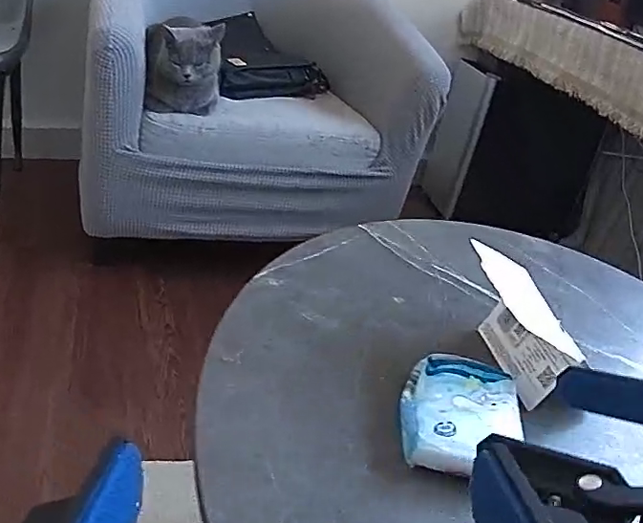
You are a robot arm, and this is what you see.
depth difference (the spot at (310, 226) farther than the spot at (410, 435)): 97 cm
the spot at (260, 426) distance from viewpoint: 26 cm
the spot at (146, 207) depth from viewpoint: 109 cm
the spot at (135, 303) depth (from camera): 113 cm
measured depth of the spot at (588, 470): 15 cm
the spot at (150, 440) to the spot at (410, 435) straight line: 70 cm
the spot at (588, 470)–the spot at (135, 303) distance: 107 cm
